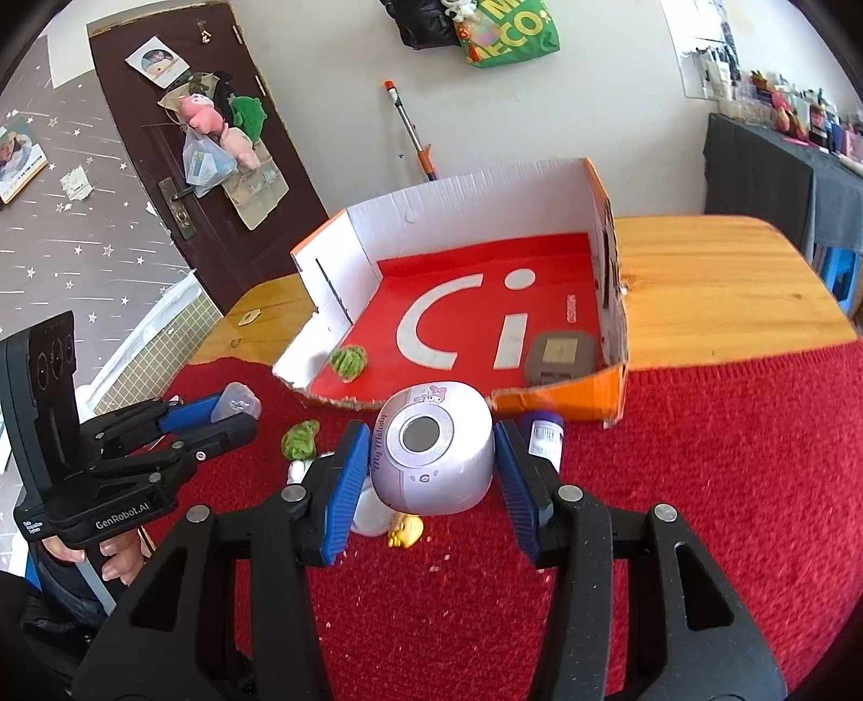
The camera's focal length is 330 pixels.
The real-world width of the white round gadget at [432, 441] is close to 42mm.
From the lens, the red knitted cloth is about 148mm away.
